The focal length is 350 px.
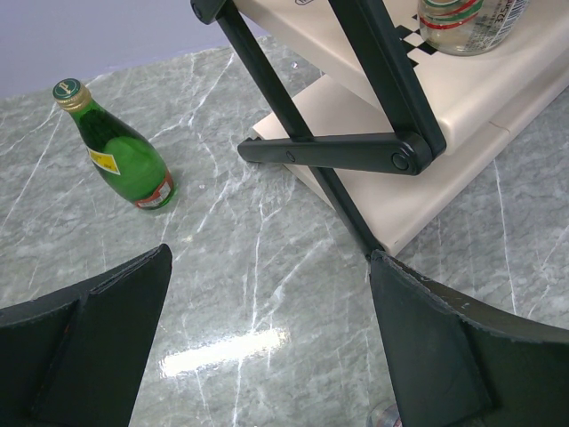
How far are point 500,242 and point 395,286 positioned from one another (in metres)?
0.360

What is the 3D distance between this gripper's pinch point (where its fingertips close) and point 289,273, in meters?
0.263

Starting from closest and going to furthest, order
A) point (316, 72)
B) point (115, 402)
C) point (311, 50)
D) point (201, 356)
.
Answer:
point (115, 402), point (311, 50), point (201, 356), point (316, 72)

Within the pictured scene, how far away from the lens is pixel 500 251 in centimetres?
39.8

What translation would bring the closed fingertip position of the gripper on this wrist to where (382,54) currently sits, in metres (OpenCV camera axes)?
(0.059, -0.103, 0.035)

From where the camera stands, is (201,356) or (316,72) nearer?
(201,356)

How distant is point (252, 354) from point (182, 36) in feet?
1.653

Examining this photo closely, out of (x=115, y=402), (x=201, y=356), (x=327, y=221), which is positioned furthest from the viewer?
(x=327, y=221)

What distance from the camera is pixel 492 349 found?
61 millimetres

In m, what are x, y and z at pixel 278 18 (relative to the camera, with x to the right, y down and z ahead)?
(-0.003, -0.148, 0.259)

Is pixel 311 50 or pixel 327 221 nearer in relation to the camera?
pixel 311 50

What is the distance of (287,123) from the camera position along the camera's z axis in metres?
0.328

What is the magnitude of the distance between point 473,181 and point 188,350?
15.74 inches

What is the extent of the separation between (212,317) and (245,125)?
0.275 m

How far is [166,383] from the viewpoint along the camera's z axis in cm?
36.4

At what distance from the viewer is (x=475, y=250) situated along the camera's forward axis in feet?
1.315

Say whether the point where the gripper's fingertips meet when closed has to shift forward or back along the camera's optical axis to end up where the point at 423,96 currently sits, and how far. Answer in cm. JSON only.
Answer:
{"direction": "forward", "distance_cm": 4.5}

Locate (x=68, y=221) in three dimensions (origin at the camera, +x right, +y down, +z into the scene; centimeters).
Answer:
(-28.9, 0.8, 46.2)

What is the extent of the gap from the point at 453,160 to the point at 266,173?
237mm

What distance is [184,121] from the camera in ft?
1.720

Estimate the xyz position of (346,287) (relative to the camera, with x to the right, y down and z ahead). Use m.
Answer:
(0.071, 0.081, 0.394)

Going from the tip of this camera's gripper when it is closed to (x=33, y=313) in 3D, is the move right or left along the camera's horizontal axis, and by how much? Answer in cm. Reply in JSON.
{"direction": "left", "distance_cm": 5.1}

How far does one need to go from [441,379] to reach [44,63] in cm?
69.7

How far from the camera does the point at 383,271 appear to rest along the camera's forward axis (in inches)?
5.03

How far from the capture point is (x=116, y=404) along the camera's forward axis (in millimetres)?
104

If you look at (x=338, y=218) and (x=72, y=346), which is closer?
(x=72, y=346)

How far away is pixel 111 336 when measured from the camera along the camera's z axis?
100 millimetres
